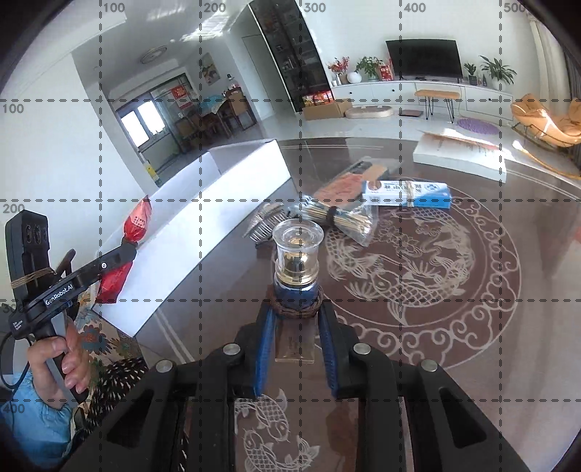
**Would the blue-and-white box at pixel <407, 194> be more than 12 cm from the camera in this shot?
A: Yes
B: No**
A

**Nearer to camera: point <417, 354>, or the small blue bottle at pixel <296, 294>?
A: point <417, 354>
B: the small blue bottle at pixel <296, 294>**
B

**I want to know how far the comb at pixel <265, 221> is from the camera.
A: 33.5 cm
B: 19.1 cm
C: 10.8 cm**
A

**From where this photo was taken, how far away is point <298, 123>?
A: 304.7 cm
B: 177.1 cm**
A

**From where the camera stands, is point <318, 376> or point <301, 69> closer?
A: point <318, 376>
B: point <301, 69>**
A

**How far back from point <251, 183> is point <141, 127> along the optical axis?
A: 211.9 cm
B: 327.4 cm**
B

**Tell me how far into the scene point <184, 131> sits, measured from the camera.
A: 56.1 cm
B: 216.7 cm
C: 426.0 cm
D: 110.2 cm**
C

